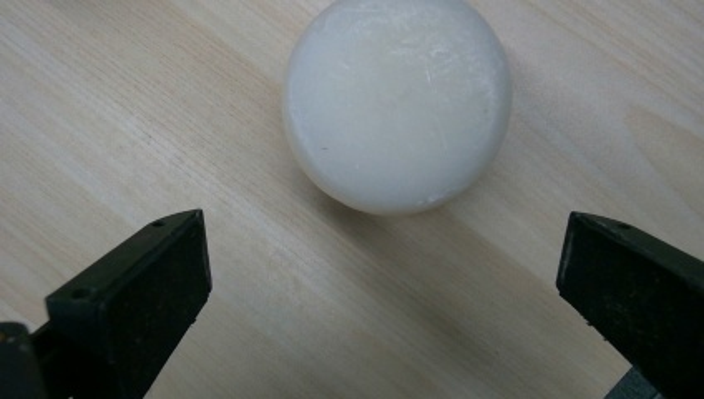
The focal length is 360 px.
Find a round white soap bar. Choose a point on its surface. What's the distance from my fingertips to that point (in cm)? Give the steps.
Where the fingertips would meet: pixel (379, 220), depth: about 11.2 cm
Round white soap bar: pixel (397, 95), depth: about 9.2 cm
Forward = object depth - fingertip depth = 9.2 - 11.2 = -2.0 cm
Right of the fingertips: about 0.3 cm
Down from the fingertips: about -3.3 cm
Distance = sqrt(forward^2 + right^2 + down^2) = sqrt((-2.0)^2 + 0.3^2 + (-3.3)^2) = 3.9 cm
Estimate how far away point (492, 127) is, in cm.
9.2
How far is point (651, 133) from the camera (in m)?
0.122
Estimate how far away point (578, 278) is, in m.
0.081
